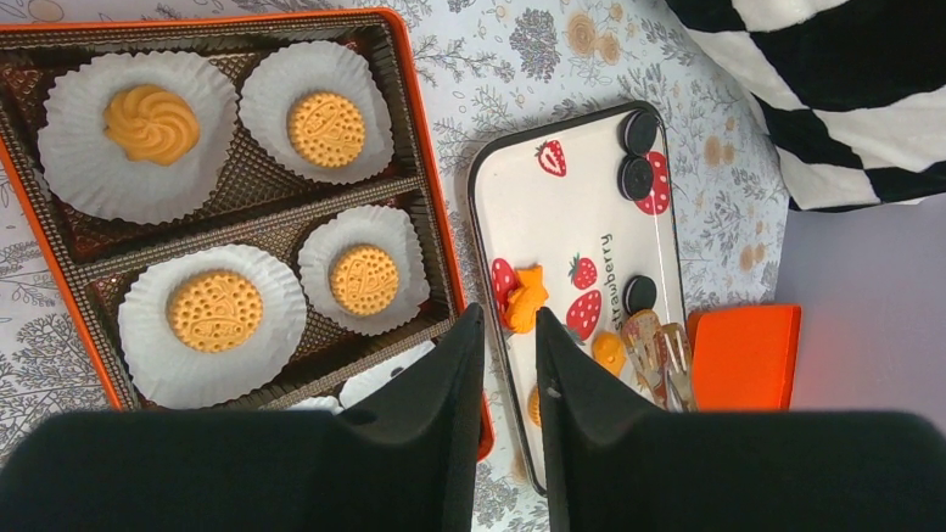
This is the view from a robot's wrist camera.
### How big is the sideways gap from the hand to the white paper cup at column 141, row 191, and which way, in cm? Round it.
Left: 20 cm.

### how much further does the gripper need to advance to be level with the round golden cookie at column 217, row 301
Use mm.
88 mm.

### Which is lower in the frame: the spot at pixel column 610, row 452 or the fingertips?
The spot at pixel column 610, row 452.

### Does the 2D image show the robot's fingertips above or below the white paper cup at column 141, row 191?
Below.

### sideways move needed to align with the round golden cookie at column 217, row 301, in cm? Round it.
Left: 17 cm.

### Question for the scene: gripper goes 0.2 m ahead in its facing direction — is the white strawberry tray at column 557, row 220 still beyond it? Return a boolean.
True

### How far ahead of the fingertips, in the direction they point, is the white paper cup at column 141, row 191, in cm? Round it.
12 cm.

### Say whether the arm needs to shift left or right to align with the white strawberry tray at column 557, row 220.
Right.

